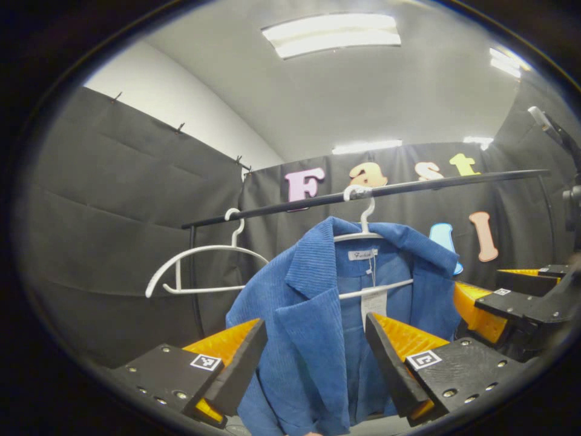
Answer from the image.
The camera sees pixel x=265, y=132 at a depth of 2.71 m.
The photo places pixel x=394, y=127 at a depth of 2.29 m.
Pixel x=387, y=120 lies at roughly 2.19 m from the camera.
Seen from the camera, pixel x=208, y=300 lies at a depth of 0.91 m.
